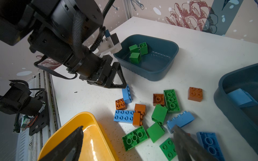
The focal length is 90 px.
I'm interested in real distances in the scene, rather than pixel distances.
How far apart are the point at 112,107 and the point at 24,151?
0.326 m

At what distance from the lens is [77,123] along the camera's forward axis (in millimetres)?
277

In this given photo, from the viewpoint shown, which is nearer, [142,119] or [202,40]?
[142,119]

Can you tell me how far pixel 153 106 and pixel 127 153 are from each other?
13.9 centimetres

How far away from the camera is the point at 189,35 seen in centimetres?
43.4

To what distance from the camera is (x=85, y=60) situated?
0.188 meters

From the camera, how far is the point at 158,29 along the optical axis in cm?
53.5

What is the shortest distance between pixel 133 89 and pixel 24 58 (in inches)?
25.91

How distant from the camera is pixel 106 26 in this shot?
0.709m

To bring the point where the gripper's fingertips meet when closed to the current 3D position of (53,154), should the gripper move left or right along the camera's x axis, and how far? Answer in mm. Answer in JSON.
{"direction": "left", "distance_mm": 50}

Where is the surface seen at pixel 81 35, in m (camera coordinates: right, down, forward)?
(-0.070, -0.060, 0.134)

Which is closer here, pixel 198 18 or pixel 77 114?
pixel 77 114

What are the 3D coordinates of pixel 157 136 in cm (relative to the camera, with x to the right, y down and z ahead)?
(7.4, 13.5, 22.9)

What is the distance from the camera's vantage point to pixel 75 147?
0.080 m

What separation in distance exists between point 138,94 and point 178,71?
0.170 metres

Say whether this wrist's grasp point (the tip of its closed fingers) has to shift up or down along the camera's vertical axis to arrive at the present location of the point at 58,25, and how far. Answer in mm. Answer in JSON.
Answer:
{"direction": "up", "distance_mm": 120}

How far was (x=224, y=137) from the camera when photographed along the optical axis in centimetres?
20.8

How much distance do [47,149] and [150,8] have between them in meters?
0.789

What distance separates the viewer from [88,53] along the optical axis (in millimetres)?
196

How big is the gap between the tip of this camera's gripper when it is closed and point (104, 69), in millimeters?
137

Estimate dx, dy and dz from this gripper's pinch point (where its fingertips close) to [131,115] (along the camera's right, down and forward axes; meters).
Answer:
(0.010, 0.051, 0.178)

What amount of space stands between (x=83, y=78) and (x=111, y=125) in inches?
6.47

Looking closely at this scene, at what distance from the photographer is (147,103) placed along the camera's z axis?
301 millimetres

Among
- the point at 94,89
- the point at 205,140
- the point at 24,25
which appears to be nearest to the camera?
the point at 24,25

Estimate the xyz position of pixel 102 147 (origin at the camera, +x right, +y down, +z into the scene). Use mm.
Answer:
(-73, 184, 257)

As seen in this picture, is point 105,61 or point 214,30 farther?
point 214,30

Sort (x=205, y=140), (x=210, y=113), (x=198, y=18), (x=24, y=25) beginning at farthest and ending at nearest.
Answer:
(x=198, y=18) → (x=210, y=113) → (x=205, y=140) → (x=24, y=25)
